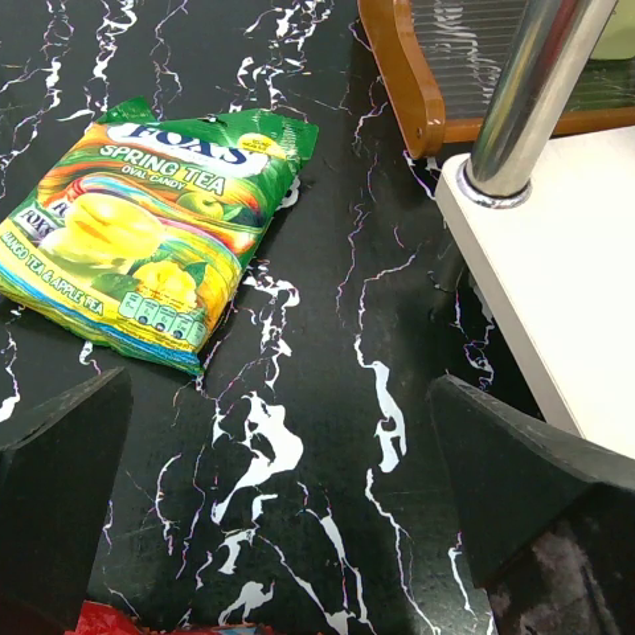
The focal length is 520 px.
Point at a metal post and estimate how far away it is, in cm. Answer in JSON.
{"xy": [558, 32], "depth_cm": 15.4}
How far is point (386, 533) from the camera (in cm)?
20.5
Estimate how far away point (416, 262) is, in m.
0.274
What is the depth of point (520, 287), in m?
0.186
